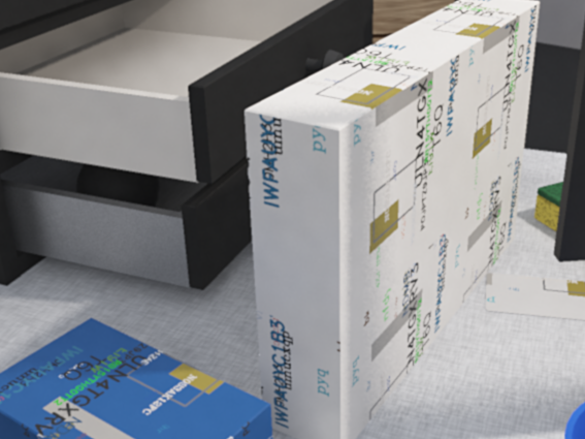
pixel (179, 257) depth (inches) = 23.5
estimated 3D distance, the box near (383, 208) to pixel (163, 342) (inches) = 8.5
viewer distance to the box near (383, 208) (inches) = 17.2
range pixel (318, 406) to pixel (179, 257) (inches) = 7.3
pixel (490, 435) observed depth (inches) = 18.9
